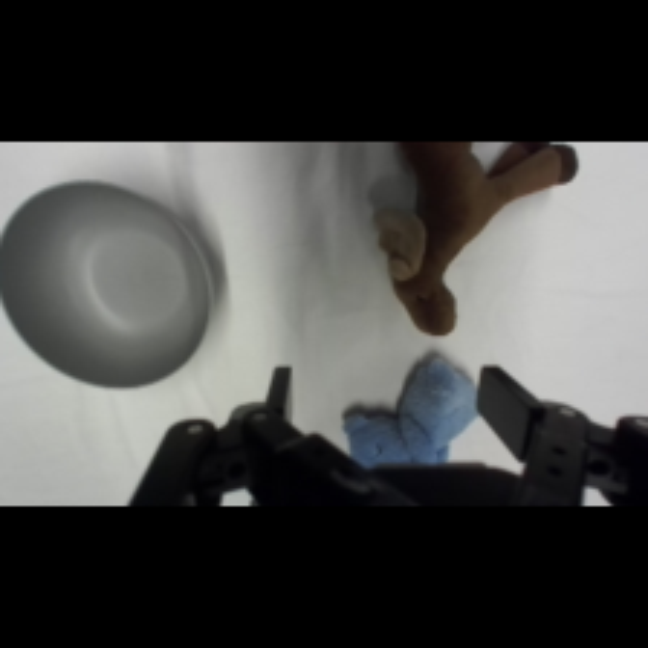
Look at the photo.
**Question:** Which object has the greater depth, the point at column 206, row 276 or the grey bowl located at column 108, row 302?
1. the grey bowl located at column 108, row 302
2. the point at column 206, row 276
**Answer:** 1

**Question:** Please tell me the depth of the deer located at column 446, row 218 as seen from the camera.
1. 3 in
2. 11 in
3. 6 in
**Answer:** 2

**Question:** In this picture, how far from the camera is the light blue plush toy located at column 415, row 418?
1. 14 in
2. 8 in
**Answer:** 1

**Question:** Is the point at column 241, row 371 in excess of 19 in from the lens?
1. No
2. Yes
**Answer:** 1

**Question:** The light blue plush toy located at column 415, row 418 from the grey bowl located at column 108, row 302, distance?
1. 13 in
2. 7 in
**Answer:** 1

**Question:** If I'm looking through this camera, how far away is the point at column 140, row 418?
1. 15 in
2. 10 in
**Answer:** 1

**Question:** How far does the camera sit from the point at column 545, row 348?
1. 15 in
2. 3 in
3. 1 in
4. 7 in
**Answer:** 1

